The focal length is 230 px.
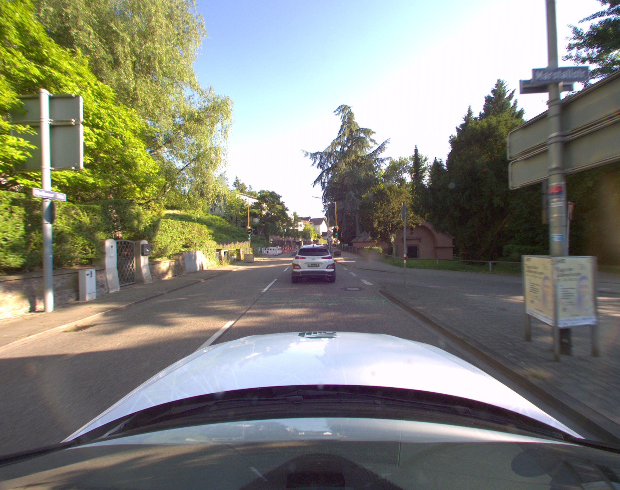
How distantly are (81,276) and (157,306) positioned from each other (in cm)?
299

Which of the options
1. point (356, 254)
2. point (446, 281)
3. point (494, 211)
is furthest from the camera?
point (356, 254)

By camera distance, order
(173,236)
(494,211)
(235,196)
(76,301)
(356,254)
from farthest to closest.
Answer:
(235,196)
(356,254)
(494,211)
(173,236)
(76,301)

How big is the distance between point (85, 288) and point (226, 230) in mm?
35695

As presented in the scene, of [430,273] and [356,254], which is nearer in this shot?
[430,273]

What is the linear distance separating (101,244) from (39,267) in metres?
1.68

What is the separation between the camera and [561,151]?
3.12 m

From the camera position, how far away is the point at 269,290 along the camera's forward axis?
8048 millimetres

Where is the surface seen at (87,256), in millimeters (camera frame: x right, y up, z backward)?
(-7741, -428, -7931)

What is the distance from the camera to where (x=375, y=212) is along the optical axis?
64.4 ft

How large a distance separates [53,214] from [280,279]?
23.8 feet

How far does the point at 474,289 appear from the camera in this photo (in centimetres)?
789

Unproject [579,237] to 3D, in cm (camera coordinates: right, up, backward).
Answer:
(2029, 45, -1774)

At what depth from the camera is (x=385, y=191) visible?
66.2ft

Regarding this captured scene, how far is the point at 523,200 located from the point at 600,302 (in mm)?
6232

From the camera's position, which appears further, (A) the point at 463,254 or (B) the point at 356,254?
(B) the point at 356,254

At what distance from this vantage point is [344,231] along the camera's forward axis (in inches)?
1576

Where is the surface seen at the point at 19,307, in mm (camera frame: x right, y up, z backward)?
(-7109, -1525, -5590)

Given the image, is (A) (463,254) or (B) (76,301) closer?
(B) (76,301)

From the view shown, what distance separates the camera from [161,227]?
1140cm

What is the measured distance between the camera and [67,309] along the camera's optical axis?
6191 millimetres

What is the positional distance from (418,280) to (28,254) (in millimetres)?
12568

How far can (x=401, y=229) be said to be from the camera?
25922mm
